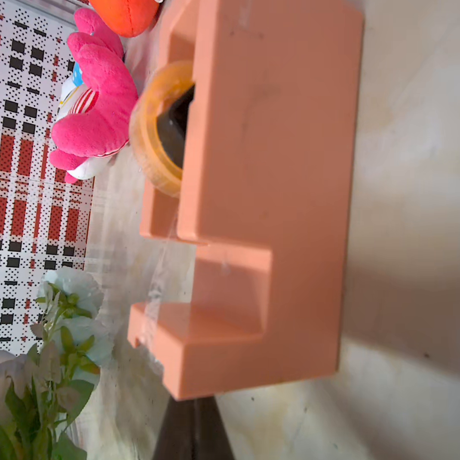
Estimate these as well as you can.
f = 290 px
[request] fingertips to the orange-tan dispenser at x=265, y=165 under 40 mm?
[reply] No
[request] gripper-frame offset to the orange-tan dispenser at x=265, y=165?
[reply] Right by 20 mm, up by 70 mm, forward by 16 mm
